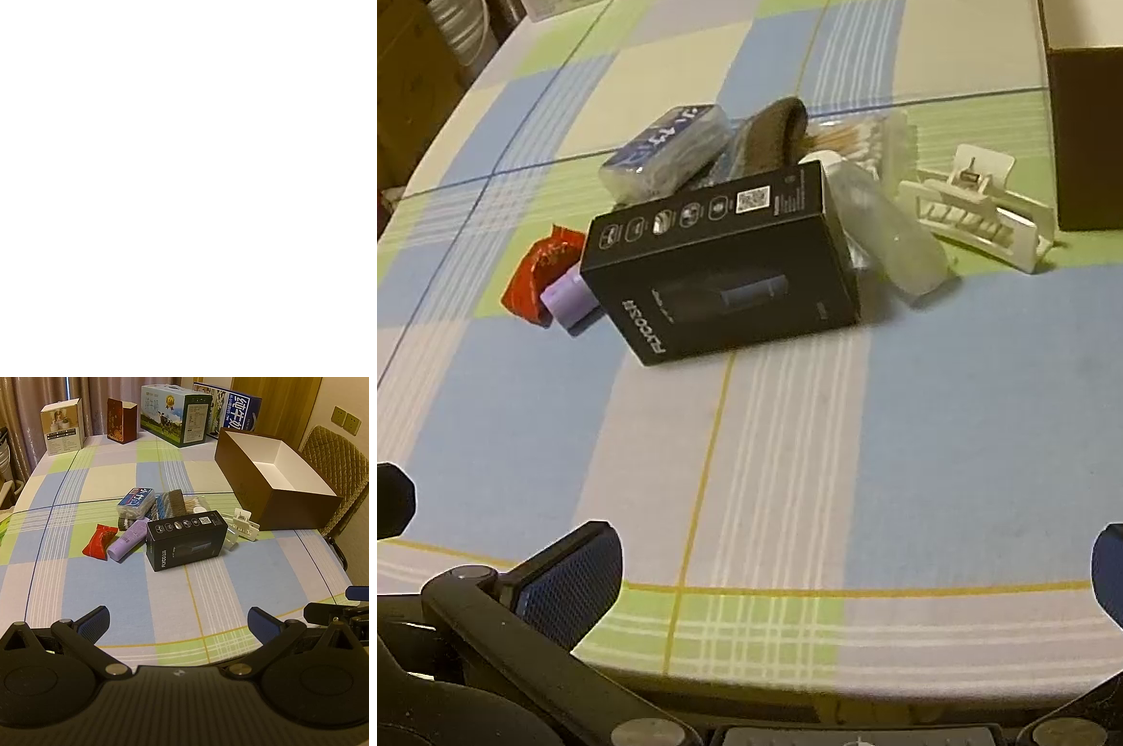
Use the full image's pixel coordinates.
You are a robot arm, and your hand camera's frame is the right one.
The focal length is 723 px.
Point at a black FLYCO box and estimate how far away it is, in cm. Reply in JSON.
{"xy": [726, 269], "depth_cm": 33.8}
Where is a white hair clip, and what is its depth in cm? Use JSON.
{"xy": [976, 211], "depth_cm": 37.8}
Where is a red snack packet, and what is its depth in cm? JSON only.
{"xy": [538, 271], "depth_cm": 43.0}
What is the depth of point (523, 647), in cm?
7.0
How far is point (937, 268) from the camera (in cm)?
37.3
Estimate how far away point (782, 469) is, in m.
0.338
